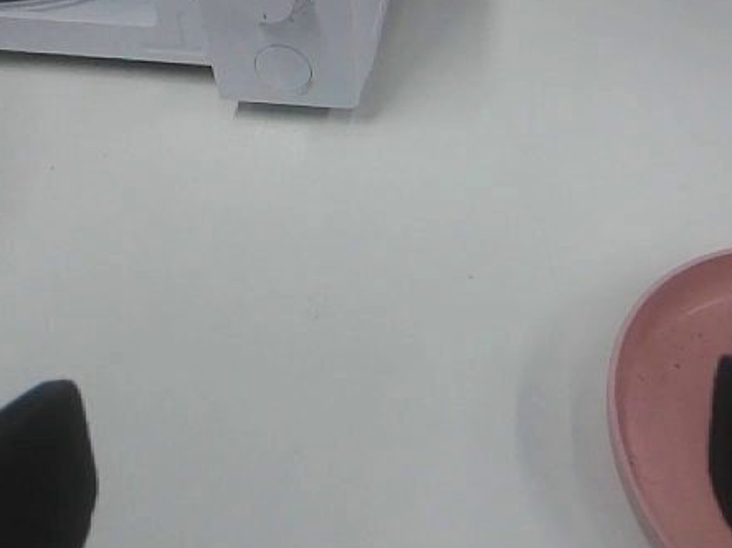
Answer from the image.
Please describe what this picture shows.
The picture shows a white surface with part of a pink dish at the right, part of a pale device at the top, and dark gripper fingers at the lower left and right edges.
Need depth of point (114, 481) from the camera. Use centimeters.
38.2
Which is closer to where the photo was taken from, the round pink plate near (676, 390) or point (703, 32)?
round pink plate near (676, 390)
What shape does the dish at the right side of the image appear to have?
The dish appears to be round, with a curved rim.
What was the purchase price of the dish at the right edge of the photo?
The photo cannot tell.
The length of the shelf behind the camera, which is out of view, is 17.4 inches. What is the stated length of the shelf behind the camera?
17.4 inches
